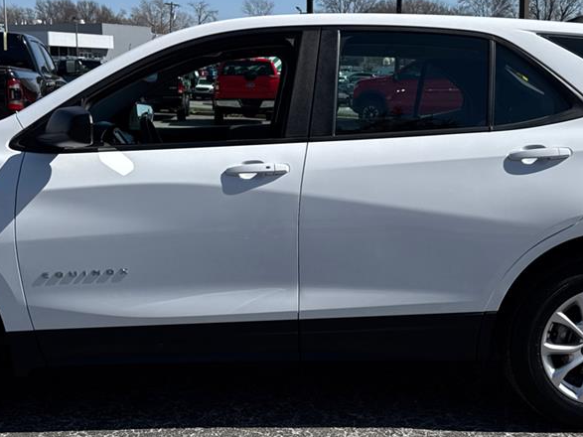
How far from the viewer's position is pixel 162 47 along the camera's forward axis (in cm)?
440

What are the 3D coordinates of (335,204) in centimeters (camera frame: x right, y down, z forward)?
(18, -6, 423)

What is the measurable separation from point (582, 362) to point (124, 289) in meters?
2.03

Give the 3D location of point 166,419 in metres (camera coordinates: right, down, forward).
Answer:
(-0.58, 0.93, 4.60)

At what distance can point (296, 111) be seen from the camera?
4363 mm

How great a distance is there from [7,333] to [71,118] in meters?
0.97

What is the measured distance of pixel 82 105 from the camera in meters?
4.37

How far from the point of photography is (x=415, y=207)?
13.9 feet

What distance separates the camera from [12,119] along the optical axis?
435cm

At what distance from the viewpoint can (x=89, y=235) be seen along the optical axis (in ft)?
13.9

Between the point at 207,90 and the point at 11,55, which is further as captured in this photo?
the point at 11,55

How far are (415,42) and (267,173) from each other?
928mm

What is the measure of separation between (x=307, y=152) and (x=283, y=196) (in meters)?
0.22

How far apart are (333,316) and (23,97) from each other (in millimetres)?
8892

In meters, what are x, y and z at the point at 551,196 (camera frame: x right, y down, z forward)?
(1.11, -0.10, 4.29)

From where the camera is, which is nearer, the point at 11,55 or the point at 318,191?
the point at 318,191

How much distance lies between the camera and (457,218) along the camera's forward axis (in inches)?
168

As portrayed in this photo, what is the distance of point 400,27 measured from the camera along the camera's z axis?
4522 mm

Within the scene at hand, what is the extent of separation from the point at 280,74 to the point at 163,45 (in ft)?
1.75

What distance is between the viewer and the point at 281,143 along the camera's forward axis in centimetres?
431

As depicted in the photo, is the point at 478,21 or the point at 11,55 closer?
the point at 478,21
